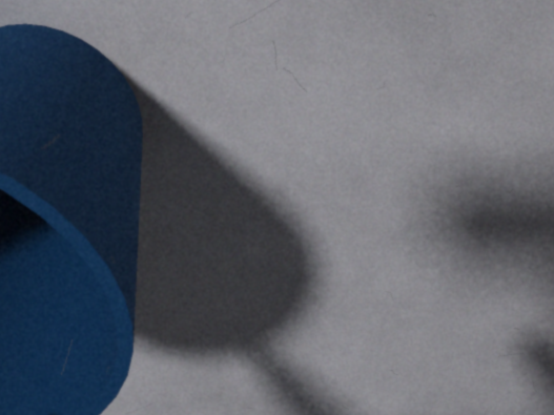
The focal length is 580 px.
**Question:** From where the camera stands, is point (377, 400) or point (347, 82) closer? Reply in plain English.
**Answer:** Point (347, 82) is closest.

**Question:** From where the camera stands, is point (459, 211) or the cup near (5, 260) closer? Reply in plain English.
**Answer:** The cup near (5, 260) is closest.

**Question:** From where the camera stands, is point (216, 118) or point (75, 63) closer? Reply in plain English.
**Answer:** Point (75, 63) is closest.

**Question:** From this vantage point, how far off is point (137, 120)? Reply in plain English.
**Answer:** Its depth is about 16.6 centimetres.

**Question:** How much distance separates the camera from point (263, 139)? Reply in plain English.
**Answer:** Roughly 18.2 centimetres from the viewpoint.

